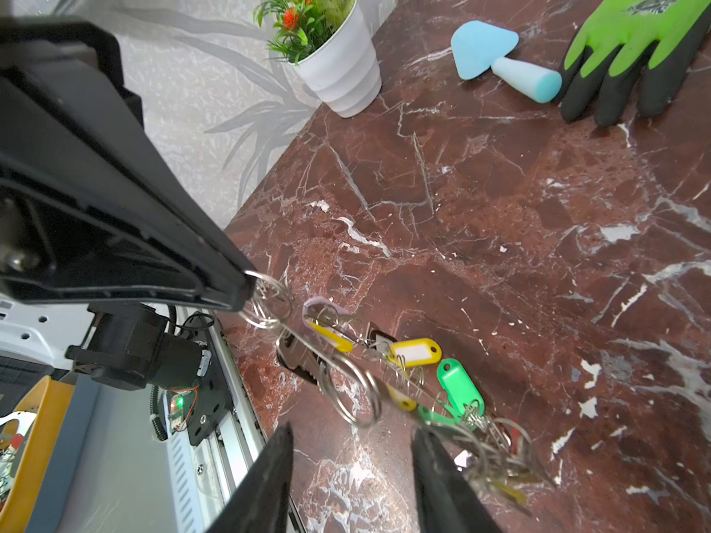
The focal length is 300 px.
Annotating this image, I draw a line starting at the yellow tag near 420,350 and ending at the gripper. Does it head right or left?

left

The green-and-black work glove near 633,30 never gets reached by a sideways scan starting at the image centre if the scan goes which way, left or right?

left

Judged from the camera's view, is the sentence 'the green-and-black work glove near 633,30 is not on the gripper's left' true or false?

true

